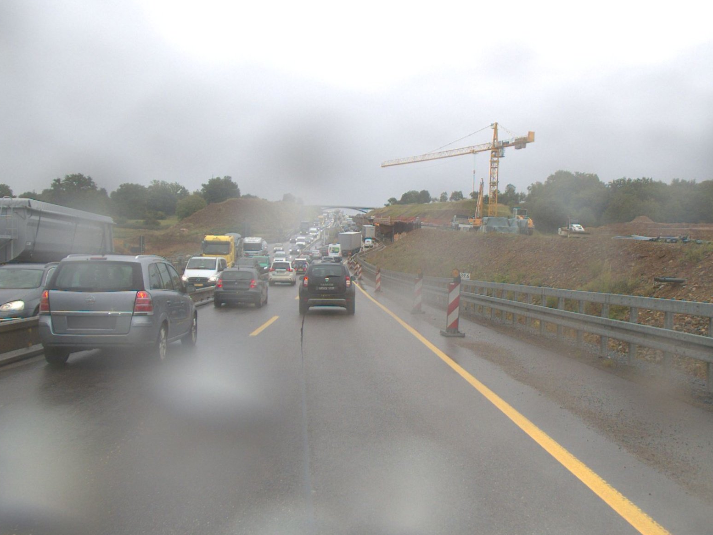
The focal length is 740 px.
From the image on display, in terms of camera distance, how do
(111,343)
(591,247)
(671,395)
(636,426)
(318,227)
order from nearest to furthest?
(636,426), (671,395), (111,343), (318,227), (591,247)

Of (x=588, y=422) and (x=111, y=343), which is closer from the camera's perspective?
(x=588, y=422)

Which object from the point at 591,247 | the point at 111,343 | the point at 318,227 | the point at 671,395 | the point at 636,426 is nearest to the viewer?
the point at 636,426

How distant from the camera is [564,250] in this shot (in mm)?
42934

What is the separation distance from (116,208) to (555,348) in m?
9.07

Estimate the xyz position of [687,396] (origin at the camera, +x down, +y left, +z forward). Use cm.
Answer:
(157, -426, 954)

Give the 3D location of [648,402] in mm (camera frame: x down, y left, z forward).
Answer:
(1533, -3485, 8864)

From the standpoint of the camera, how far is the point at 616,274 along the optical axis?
105 feet

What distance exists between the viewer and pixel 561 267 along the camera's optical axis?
39.1 metres

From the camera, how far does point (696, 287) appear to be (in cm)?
2377

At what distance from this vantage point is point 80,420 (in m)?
9.97

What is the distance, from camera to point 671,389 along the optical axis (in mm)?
10140

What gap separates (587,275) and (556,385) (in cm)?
2593

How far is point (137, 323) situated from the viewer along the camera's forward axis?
1019 centimetres

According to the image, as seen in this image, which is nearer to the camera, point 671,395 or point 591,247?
point 671,395

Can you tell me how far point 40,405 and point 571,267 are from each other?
1246 inches

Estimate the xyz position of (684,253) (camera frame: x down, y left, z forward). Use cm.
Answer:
(-50, -1255, 2841)

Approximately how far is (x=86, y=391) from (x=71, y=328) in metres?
0.85

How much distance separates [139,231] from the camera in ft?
33.6

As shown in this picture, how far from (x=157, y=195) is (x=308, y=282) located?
511 inches

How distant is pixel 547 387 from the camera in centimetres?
985

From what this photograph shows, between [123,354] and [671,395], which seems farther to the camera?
[123,354]

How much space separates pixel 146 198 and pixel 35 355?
262cm
